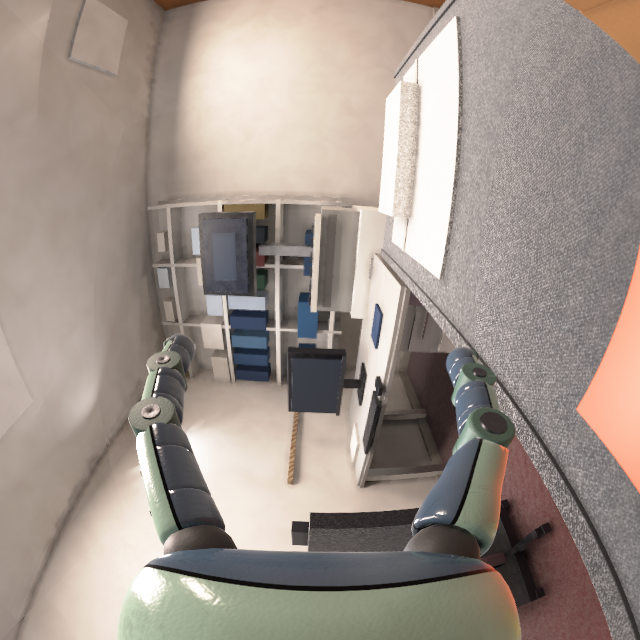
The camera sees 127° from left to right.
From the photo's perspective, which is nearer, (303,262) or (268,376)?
(303,262)

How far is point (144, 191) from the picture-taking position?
2341 millimetres

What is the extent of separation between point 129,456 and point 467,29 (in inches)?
125.55

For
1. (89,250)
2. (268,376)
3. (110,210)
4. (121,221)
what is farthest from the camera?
(268,376)

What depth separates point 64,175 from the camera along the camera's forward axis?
4.104 feet

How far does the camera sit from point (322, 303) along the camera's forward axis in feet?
6.755

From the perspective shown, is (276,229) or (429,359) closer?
(276,229)

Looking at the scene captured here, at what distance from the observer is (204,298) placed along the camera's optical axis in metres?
2.757

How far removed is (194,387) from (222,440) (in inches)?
32.90

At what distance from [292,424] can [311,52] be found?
3469 millimetres

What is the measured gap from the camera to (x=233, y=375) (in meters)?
2.922

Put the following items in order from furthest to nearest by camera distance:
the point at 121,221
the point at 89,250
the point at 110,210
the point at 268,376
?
1. the point at 268,376
2. the point at 121,221
3. the point at 110,210
4. the point at 89,250

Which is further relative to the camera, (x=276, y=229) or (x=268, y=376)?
(x=268, y=376)

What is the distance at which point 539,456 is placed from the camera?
34.8 centimetres

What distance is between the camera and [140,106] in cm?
185.2

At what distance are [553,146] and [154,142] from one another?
3.147 metres

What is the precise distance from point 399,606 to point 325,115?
2.832 m

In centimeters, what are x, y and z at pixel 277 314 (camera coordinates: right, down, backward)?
(-38.8, -5.0, -261.6)

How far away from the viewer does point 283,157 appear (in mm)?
2320

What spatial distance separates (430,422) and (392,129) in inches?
92.86

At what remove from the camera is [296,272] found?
2.650 m

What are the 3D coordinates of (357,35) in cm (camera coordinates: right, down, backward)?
(35.2, -267.0, -174.7)

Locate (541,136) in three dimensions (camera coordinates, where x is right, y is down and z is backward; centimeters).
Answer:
(40.6, -33.6, -34.0)
